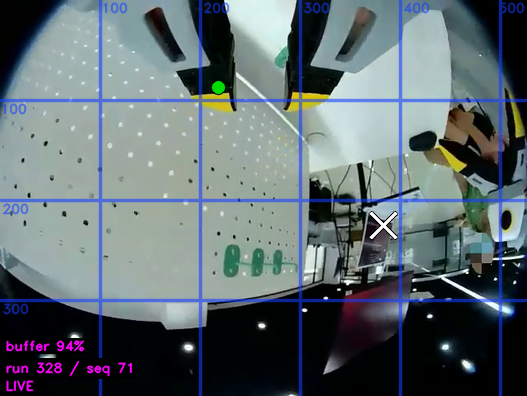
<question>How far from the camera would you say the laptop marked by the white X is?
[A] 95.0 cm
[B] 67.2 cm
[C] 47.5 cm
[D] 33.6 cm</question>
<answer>B</answer>
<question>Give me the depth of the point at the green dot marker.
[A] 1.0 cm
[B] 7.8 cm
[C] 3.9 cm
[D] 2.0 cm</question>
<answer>B</answer>
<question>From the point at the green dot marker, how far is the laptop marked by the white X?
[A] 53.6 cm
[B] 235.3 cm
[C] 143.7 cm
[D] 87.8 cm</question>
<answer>D</answer>
